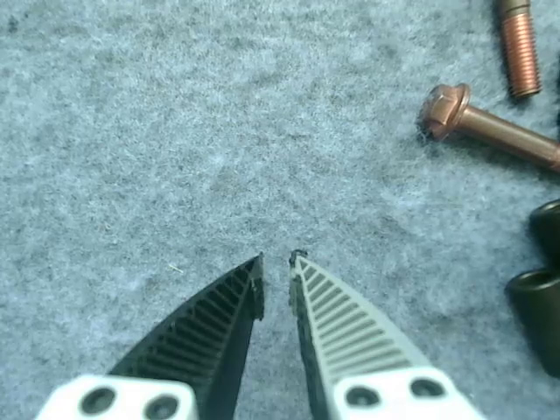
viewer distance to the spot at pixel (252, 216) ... 15 cm
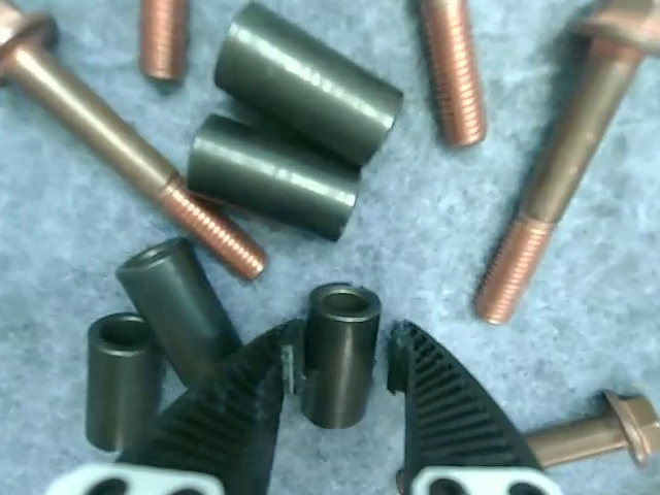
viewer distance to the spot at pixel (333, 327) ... 11 cm
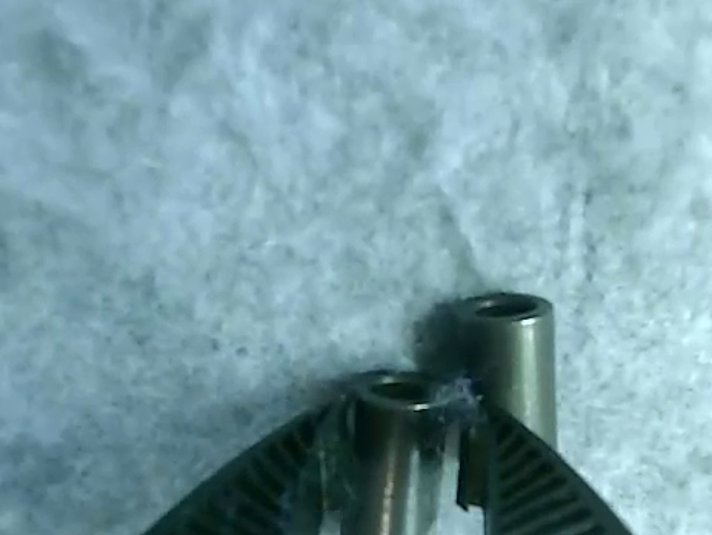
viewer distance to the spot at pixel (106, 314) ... 12 cm
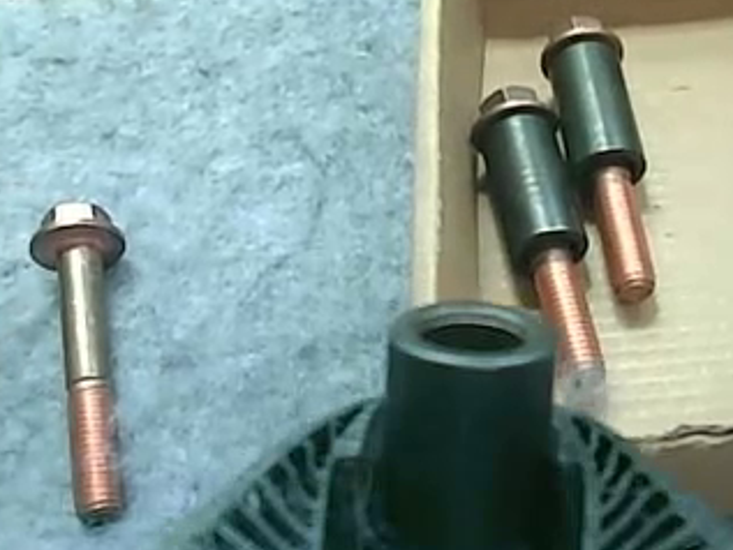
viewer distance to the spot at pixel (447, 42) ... 22 cm
